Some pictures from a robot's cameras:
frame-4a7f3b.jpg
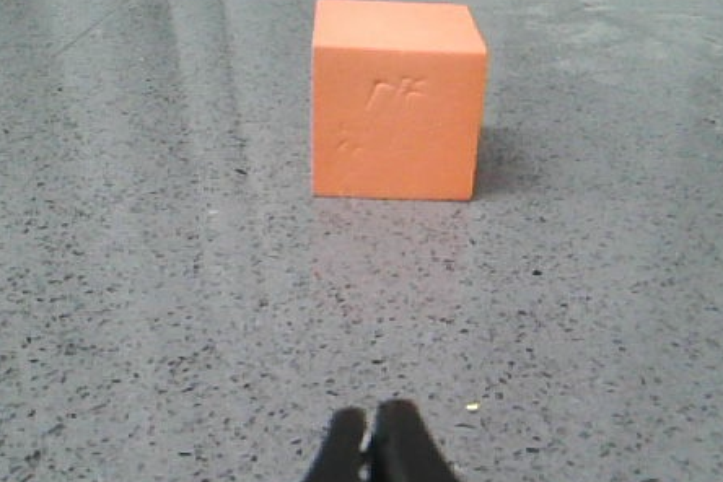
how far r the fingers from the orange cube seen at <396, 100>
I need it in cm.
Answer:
18.8 cm
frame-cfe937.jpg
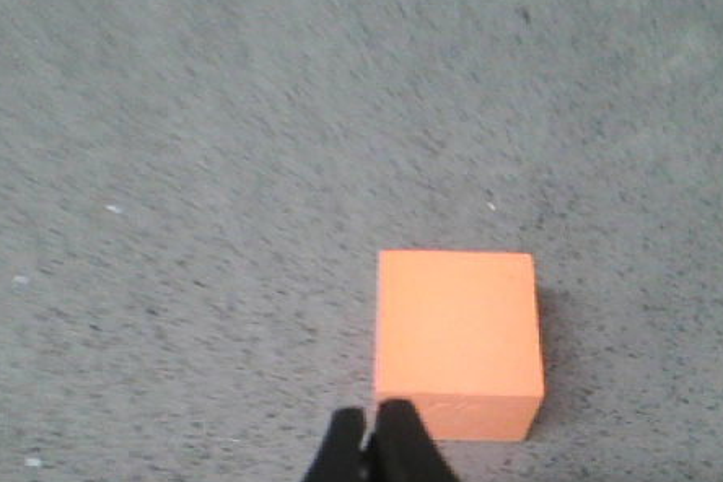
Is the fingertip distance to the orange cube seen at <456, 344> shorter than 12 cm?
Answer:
no
